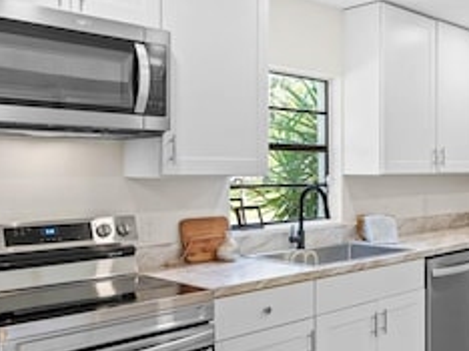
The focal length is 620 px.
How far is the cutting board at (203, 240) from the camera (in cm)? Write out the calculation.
Opposite edges: (178, 236), (228, 236)
True size ≈ 25.4 cm
Size in the image = 228 - 178 = 50 px
Depth = focal length * true size / size in the image = 620 * 25.4 / 50 = 315.0 cm
